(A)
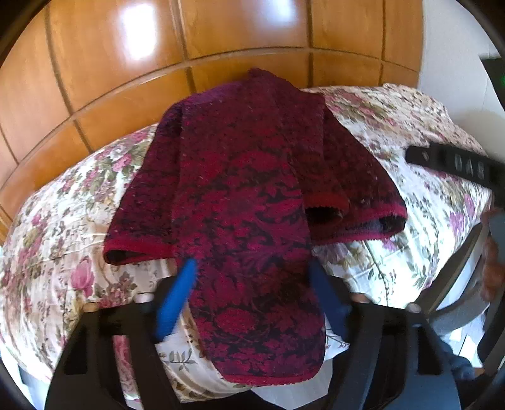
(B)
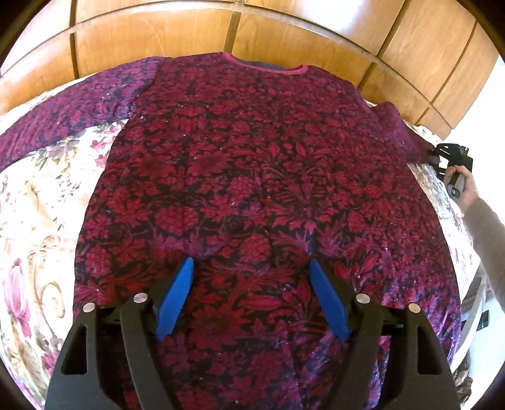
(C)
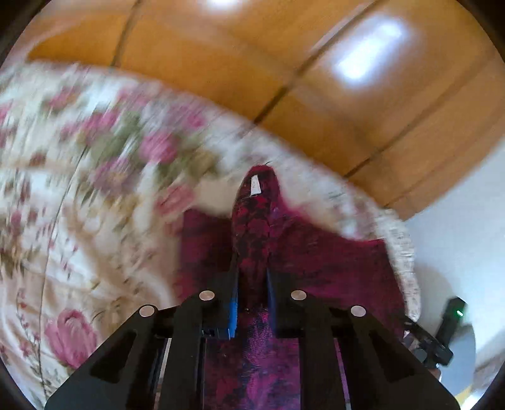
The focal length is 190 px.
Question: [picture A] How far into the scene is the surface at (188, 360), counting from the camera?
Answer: That's 0.135 metres.

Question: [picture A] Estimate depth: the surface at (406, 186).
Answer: Depth: 0.237 metres.

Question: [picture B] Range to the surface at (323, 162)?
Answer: Roughly 0.172 metres.

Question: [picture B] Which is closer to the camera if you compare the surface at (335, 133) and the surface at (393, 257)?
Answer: Going with the surface at (393, 257).

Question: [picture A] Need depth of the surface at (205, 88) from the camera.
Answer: Its depth is about 0.503 metres.

